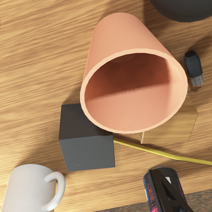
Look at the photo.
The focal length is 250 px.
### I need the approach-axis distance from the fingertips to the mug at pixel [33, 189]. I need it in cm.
17.0 centimeters

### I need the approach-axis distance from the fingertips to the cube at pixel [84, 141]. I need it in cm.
13.1 centimeters

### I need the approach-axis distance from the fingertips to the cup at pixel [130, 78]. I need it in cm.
14.3 centimeters

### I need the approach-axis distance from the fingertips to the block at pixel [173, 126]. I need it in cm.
14.8 centimeters

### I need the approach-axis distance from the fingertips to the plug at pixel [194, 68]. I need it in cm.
15.9 centimeters

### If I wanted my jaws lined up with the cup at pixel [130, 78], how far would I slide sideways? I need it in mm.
48 millimeters right

